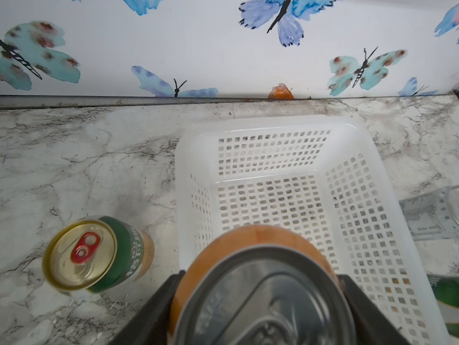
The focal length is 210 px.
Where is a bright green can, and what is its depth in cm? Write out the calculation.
Pixel: (98, 253)
Edges: (84, 218), (108, 288)
Size in the image = √((108 − 84)² + (288 − 218)²) = 74 px
Real size ≈ 6.1 cm
Depth = focal length × real size / size in the image = 210 × 6.1 / 74 = 17.3 cm
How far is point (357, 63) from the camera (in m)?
0.389
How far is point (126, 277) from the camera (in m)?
0.206
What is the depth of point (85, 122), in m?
0.326
